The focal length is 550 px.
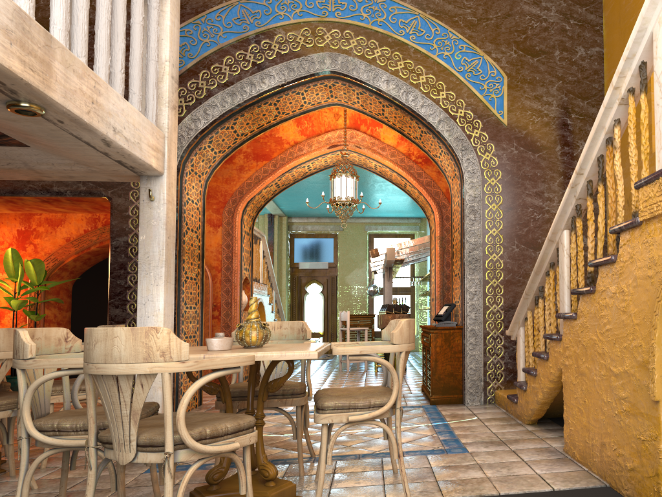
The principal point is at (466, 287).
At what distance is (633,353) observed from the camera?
11.3 ft

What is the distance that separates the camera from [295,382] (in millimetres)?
4585

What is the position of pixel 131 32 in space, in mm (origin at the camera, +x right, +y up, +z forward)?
(-2679, 2030, 4382)

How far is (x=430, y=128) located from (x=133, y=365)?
5.65 m

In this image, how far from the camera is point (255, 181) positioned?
1006cm

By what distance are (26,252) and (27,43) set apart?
8328 millimetres

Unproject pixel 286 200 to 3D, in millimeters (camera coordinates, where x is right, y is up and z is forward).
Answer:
(-4933, 2403, 15213)

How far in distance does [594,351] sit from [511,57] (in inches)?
202

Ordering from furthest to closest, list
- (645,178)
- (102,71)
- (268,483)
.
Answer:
(102,71) → (268,483) → (645,178)

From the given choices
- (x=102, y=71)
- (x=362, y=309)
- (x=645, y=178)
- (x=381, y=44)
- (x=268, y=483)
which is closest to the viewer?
(x=645, y=178)

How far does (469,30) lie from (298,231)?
1166 centimetres

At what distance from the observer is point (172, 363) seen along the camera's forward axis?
253 cm

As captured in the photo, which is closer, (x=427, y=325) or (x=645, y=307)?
(x=645, y=307)

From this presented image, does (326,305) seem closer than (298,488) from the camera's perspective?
No

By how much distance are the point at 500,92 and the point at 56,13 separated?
5.29 metres

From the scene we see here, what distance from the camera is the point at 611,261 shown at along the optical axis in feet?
12.1

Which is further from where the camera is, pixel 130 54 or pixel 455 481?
pixel 130 54

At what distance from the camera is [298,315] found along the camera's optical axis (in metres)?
17.8

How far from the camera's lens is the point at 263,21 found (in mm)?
7107

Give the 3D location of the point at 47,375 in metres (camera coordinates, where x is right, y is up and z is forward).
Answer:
(-2.21, -0.46, 2.93)

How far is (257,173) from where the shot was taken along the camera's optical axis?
1007cm

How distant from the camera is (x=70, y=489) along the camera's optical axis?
3.96m

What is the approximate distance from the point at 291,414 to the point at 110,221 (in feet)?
10.6
